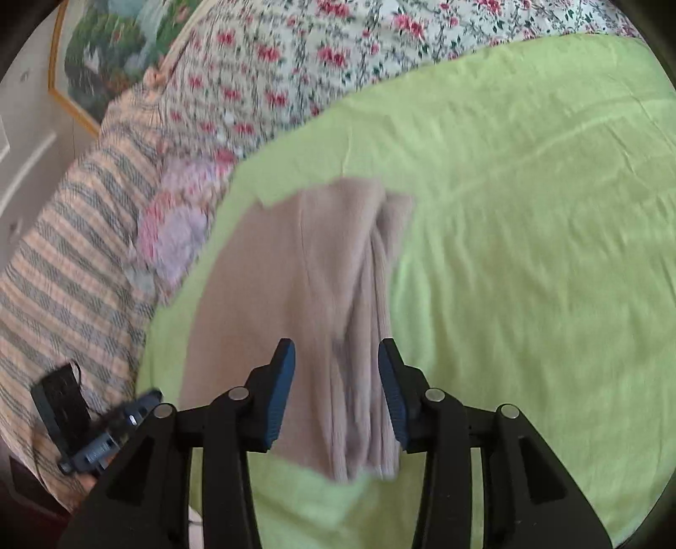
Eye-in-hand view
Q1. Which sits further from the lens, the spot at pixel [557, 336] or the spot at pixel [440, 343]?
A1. spot at pixel [440, 343]

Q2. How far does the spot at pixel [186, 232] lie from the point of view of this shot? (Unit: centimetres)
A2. 57.4

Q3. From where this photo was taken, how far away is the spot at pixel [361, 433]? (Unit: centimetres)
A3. 14.6

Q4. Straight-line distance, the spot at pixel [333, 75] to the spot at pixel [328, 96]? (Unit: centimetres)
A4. 4.7

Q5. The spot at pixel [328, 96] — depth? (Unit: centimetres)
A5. 39.4

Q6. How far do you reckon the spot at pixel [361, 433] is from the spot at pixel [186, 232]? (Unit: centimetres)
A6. 62.2

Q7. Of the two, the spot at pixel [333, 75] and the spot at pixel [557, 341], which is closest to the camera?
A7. spot at pixel [557, 341]

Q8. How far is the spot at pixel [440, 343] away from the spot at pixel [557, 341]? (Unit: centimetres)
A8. 8.2

